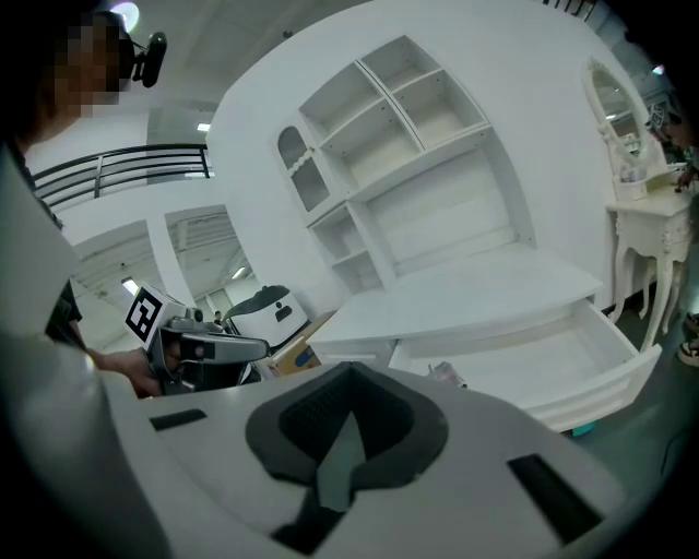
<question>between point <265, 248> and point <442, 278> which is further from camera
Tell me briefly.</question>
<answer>It's point <265, 248>.</answer>
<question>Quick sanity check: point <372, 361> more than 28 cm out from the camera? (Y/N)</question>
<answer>Y</answer>
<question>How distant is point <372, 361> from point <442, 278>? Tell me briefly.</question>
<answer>The distance is about 45.1 cm.</answer>
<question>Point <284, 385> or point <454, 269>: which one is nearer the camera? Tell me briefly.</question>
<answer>Point <284, 385> sits closer.</answer>
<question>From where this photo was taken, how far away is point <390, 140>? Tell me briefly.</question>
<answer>Looks like 73.5 cm.</answer>
